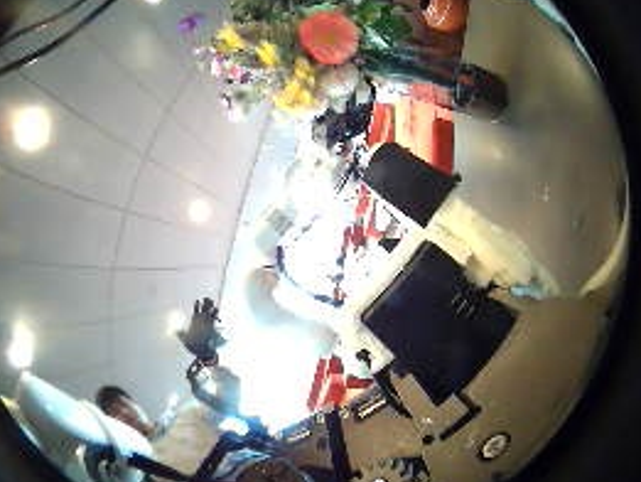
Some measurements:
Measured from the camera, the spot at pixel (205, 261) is 273.1 cm away.
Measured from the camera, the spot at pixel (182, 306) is 236.8 cm away.
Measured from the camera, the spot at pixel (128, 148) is 104.1 cm away.
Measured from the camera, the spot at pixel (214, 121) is 208.3 cm away.
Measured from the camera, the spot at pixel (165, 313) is 201.8 cm away.
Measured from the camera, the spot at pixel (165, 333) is 203.9 cm away.
